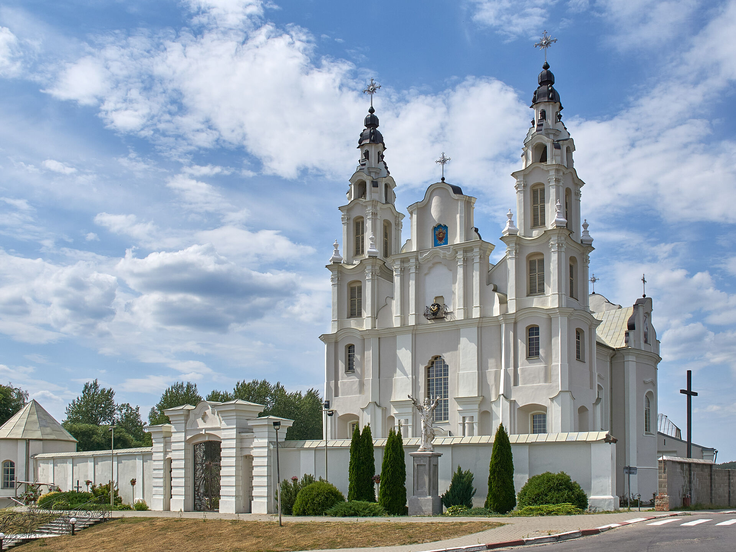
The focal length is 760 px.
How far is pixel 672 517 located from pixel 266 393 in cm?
5551

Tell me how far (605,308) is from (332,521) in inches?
1233

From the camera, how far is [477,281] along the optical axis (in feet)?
131

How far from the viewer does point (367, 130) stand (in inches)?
1957

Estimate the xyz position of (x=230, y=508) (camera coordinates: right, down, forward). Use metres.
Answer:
(-5.58, 9.48, 31.08)

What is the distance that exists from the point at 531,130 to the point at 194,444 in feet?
80.0

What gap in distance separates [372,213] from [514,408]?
14.8m

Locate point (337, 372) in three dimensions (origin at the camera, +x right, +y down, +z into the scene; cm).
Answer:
(-173, 550, 4378)

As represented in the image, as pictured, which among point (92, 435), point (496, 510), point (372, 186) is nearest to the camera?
point (496, 510)

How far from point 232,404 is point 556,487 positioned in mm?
13436

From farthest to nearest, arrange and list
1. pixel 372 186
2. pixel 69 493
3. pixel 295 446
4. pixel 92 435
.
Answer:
1. pixel 92 435
2. pixel 372 186
3. pixel 69 493
4. pixel 295 446

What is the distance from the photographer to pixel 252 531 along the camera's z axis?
83.1 feet

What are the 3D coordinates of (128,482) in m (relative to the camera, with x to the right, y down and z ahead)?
(-11.80, 10.16, 37.66)

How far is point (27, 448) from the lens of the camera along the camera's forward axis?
149ft

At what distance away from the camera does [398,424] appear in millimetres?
37562

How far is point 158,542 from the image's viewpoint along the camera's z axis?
26203mm

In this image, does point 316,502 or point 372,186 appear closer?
point 316,502

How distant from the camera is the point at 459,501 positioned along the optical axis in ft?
91.5

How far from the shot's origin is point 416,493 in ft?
91.1

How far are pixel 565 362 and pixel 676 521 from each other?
14581 millimetres

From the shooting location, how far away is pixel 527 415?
123 feet

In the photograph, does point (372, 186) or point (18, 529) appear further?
point (372, 186)

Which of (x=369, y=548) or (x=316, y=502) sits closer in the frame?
(x=369, y=548)
